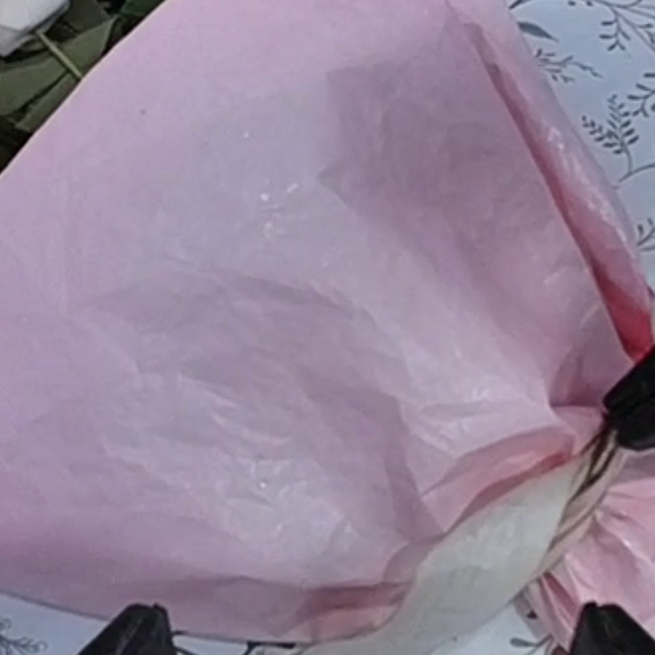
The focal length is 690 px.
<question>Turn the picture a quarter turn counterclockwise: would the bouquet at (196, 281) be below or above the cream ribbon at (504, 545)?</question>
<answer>below</answer>
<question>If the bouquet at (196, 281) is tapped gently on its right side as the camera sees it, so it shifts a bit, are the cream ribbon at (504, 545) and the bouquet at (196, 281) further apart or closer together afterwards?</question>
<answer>further apart</answer>
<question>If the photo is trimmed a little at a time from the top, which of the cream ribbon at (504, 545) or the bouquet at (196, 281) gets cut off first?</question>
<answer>the bouquet</answer>
